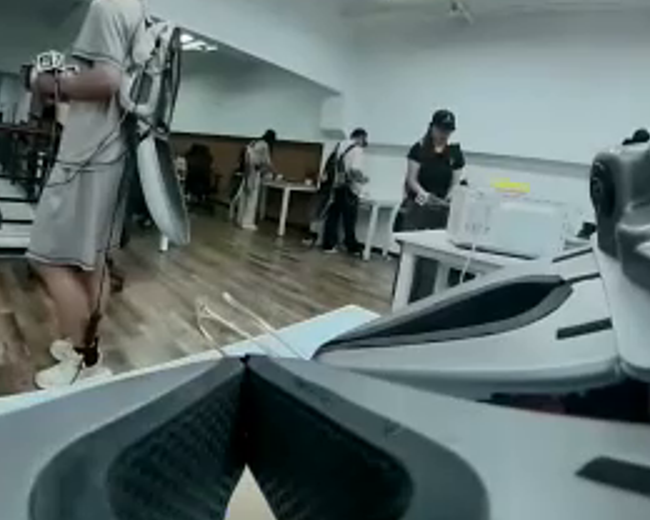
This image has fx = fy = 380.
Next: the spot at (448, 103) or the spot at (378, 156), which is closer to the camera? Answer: spot at (448, 103)
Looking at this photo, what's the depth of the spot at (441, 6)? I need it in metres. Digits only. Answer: 3.68
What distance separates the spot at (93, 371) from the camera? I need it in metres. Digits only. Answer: 1.29
